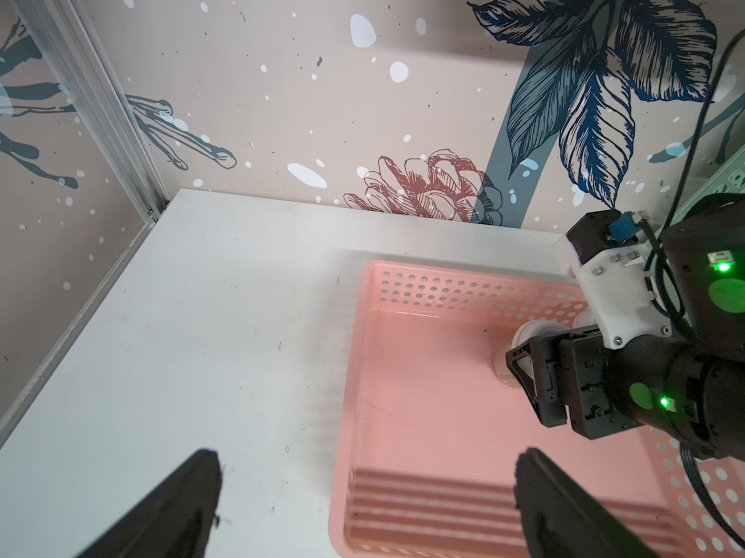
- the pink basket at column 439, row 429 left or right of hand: Right
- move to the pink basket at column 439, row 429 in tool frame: 7.6 cm right / 20.4 cm down / 17.7 cm forward
